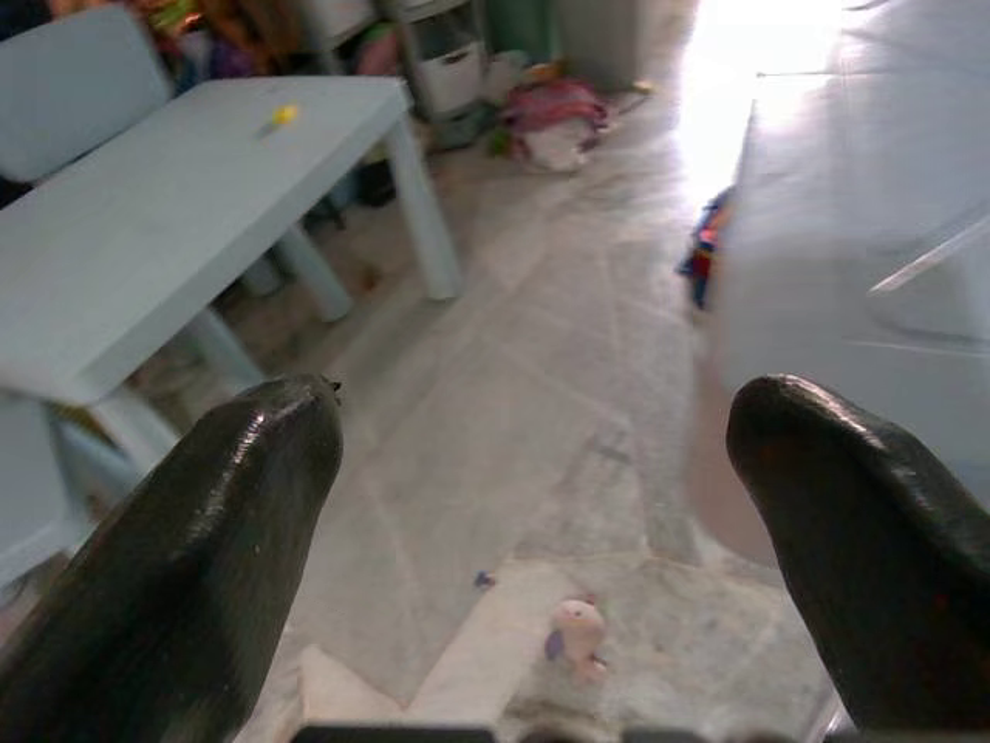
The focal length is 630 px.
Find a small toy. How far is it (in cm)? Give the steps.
Pixel: (576, 638)
Edges: (546, 640), (603, 638)
Size in the image = sqrt((603 - 546)^2 + (640 - 638)^2) = 57 px
Real size ≈ 7.5 cm
Distance = focal length * real size / size in the image = 630 * 7.5 / 57 = 82.9 cm
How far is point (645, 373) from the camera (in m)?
1.112
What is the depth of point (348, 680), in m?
0.842
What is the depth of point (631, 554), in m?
0.897
